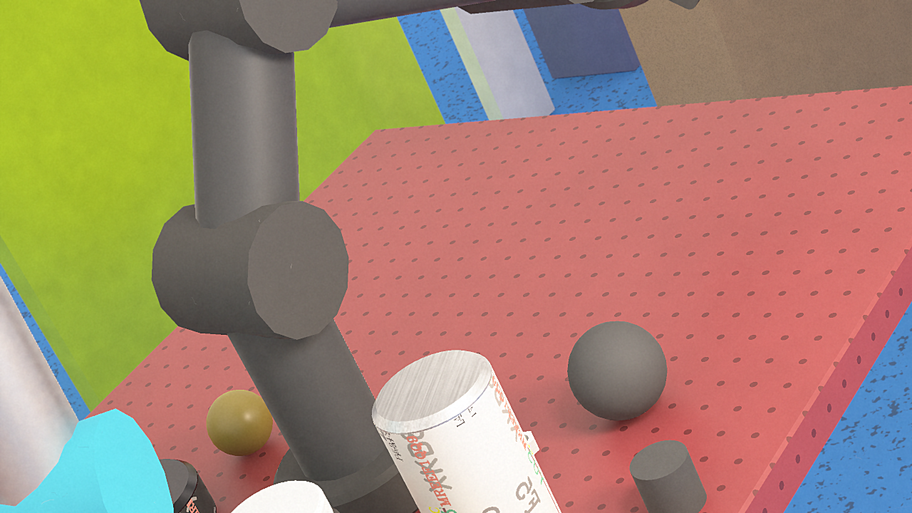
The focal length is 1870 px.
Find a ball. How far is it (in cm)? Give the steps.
Location: (239, 422)
Edge pixels: (223, 394), (254, 452)
Apparent span = sqrt((254 - 223)^2 + (452 - 394)^2) = 66 px
Actual span: about 4.2 cm
Distance = focal length * actual span / apparent span = 1870 * 4.2 / 66 = 119.0 cm
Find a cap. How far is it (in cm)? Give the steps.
Location: (667, 479)
Edge pixels: (640, 493), (695, 469)
Apparent span = sqrt((695 - 640)^2 + (493 - 469)^2) = 60 px
Actual span: about 3.1 cm
Distance = focal length * actual span / apparent span = 1870 * 3.1 / 60 = 96.6 cm
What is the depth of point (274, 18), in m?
1.00
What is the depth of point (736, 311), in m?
1.12
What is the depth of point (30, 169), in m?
2.47
